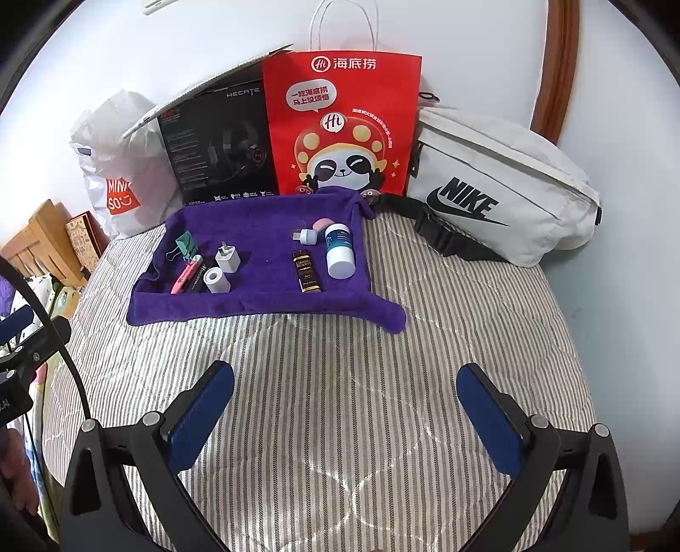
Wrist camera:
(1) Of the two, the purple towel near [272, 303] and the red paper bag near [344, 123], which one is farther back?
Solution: the red paper bag
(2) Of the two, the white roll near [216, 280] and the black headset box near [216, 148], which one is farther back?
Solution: the black headset box
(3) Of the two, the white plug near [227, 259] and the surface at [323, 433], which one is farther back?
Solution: the white plug near [227, 259]
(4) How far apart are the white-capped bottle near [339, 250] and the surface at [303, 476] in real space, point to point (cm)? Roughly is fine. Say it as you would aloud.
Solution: twenty-six centimetres
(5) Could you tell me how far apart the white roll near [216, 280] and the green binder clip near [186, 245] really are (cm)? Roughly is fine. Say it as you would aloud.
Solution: eleven centimetres
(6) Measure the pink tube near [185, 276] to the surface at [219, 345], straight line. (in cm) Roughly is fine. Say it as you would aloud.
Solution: thirteen centimetres
